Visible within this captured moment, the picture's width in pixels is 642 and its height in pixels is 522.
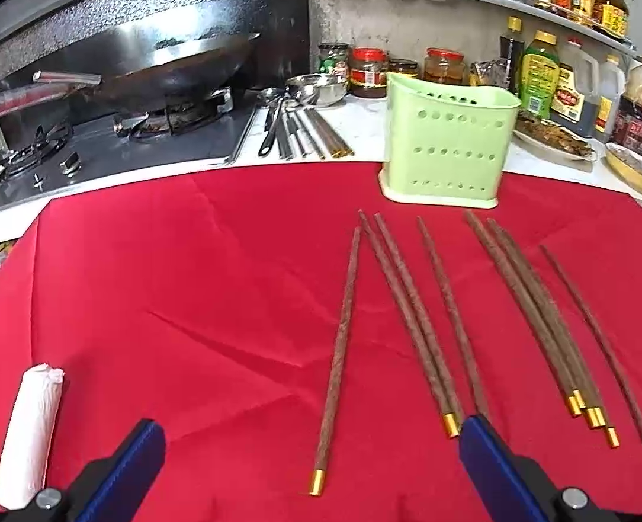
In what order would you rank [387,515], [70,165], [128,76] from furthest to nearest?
1. [70,165]
2. [128,76]
3. [387,515]

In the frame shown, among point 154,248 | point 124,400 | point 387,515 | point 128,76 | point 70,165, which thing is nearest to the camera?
point 387,515

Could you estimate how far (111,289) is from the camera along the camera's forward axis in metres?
0.313

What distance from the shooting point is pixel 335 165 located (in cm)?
48.1

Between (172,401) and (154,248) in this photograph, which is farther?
(154,248)

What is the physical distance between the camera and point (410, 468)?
19.0 centimetres

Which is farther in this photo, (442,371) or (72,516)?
(442,371)

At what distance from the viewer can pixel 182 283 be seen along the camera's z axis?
1.035 ft

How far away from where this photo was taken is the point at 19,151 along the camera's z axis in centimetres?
65.5

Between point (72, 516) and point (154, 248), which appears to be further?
point (154, 248)

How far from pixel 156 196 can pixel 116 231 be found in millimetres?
77

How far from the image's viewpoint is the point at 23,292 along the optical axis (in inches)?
12.41

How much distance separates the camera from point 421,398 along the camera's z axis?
0.227m

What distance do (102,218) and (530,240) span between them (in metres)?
0.518

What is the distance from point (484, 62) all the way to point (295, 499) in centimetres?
90.4

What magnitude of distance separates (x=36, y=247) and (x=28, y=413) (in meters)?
0.294

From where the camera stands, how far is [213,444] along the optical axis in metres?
0.203

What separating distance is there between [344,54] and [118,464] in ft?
2.761

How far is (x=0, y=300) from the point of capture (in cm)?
30.7

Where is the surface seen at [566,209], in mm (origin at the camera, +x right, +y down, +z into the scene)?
(338, -86, 422)

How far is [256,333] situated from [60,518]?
0.223 meters

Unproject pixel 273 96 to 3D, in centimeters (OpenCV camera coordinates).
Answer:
(-9.8, -35.5, 72.4)

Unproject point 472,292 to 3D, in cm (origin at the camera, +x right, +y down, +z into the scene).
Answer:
(13.4, 2.4, 30.3)
